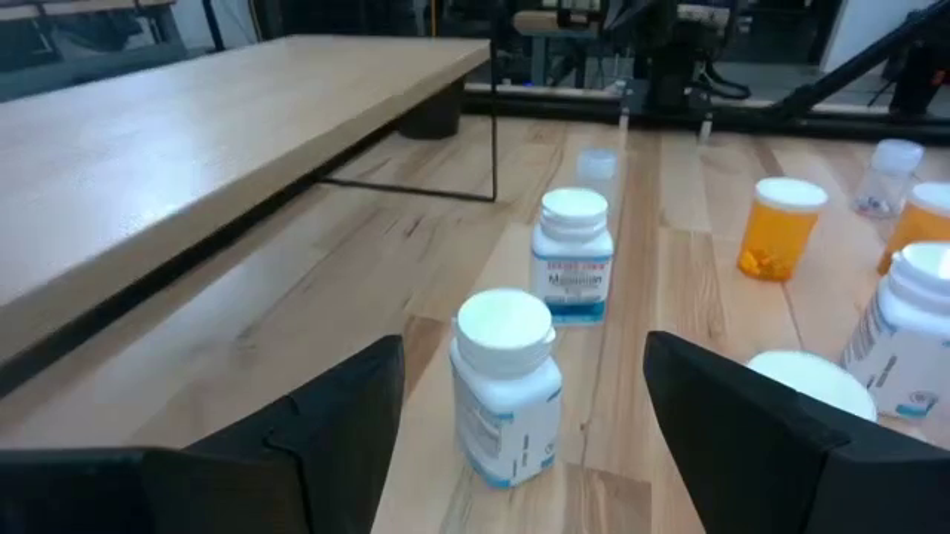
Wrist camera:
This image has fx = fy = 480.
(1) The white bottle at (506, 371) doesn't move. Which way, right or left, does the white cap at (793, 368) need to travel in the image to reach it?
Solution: Left.
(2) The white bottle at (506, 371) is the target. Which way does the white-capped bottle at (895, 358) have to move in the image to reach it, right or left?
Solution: Left.
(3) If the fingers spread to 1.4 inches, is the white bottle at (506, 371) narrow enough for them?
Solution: No.
